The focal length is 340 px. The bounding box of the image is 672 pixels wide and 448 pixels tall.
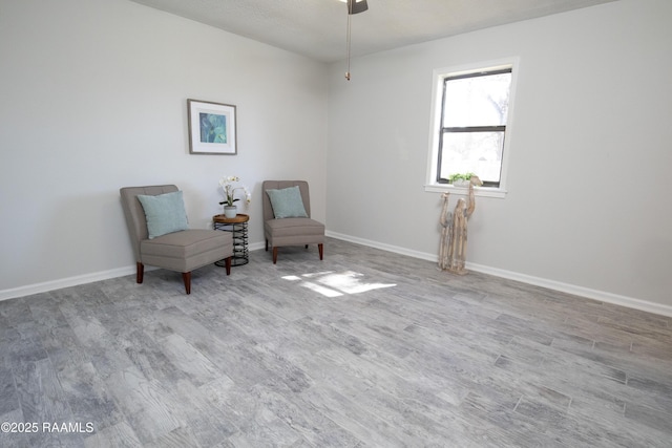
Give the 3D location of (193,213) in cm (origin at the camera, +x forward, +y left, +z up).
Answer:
(399, 167, 12)

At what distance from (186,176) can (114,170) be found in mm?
711

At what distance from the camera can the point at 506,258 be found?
3.72m

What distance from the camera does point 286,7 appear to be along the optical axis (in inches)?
127

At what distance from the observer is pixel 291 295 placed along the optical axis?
3135 millimetres

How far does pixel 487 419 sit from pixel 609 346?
4.51 ft

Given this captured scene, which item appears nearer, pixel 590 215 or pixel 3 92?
pixel 3 92

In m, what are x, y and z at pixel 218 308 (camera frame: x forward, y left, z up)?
(2.82, 0.97, -0.71)

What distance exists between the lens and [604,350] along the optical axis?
2.34 m

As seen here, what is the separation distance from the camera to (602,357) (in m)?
2.26

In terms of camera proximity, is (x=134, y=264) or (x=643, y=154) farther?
(x=134, y=264)

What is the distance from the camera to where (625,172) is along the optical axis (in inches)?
117

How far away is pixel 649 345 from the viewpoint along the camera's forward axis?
243 cm

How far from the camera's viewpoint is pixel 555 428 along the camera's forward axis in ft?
5.39

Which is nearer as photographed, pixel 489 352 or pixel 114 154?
pixel 489 352

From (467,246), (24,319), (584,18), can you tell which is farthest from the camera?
(467,246)

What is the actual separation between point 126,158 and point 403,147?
10.4 ft

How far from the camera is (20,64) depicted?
8.99 ft

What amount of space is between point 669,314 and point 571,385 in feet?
5.75

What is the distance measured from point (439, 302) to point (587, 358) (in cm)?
110

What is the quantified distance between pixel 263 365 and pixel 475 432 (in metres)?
1.20

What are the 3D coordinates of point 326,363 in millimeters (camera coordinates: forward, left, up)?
(2113, 62, -868)

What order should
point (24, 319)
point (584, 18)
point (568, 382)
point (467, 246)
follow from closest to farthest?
point (568, 382) < point (24, 319) < point (584, 18) < point (467, 246)
